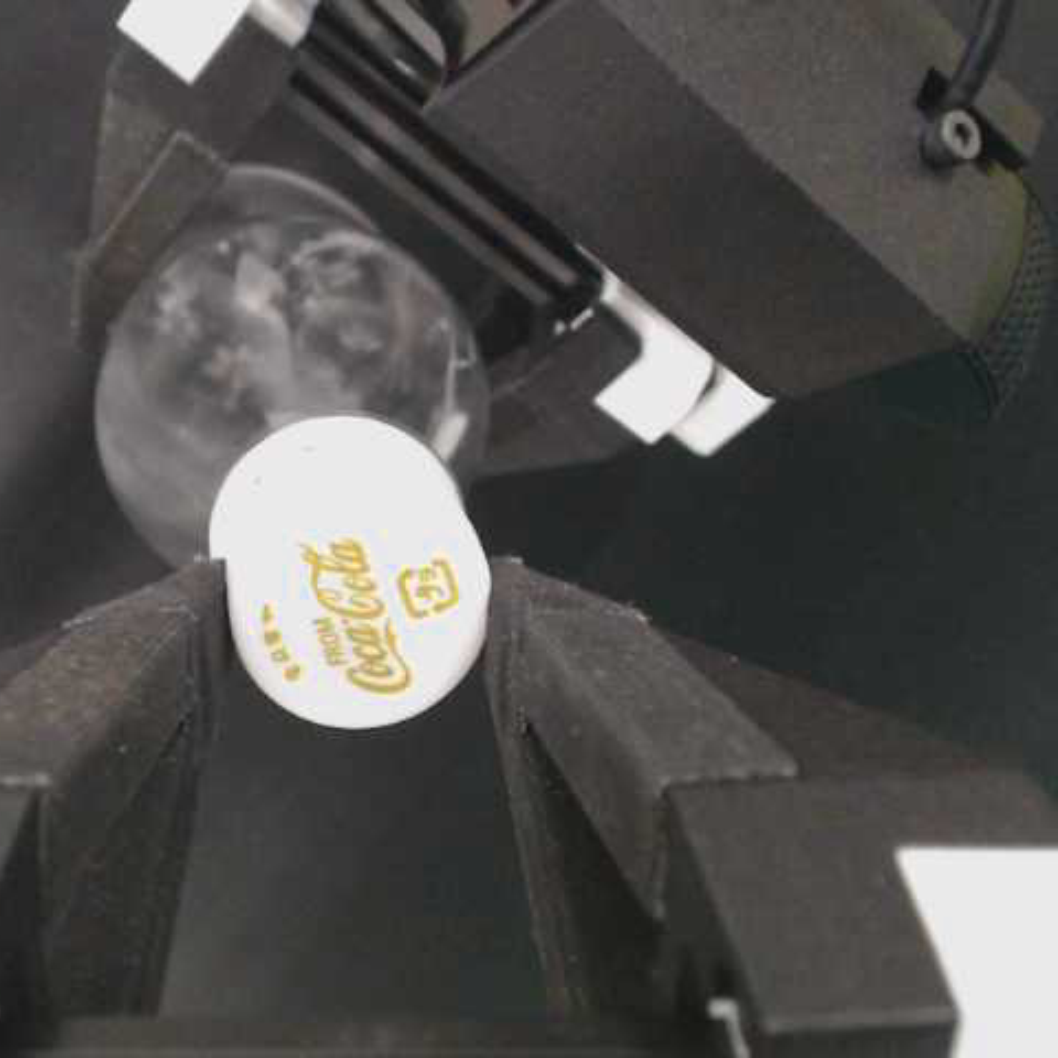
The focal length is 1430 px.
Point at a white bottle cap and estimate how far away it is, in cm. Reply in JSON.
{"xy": [344, 538], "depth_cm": 17.3}
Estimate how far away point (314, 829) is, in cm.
39.8
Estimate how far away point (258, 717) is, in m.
0.38
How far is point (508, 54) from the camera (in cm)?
14.3
